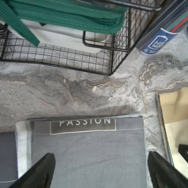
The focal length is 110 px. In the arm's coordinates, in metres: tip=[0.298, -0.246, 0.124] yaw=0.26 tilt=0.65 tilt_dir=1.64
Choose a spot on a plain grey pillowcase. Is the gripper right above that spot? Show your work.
Plain grey pillowcase: pixel (88, 143)
Spot straight below the gripper: (93, 133)
Error right in the picture ~ -0.009 m
Error up in the picture ~ -0.018 m
Picture right, in the arm's axes = (cos(yaw), sin(yaw)) = (cos(0.26), sin(0.26)) = (0.966, 0.257)
Picture up, in the arm's axes = (-sin(yaw), cos(yaw)) = (-0.257, 0.966)
Move = error right * picture right + error up * picture up = -0.009 * (0.966, 0.257) + (-0.018) * (-0.257, 0.966) = (-0.004, -0.020) m
Target = tip + move = (0.298, -0.246) + (-0.004, -0.020) = (0.294, -0.266) m
Distance to move = sqrt((-0.004)**2 + (-0.020)**2) = 0.02040 m
Lined up (within 0.02 m)? 0.02040 >= 0.02, so no
